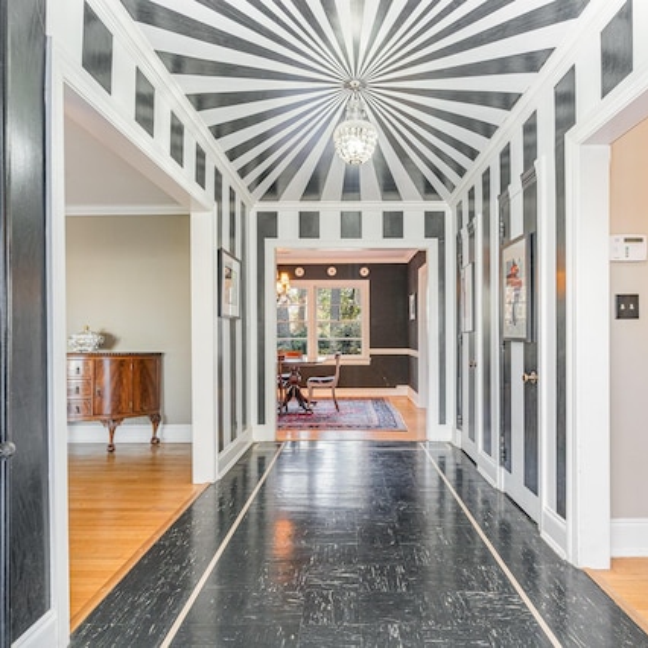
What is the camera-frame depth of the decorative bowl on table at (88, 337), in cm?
500.0
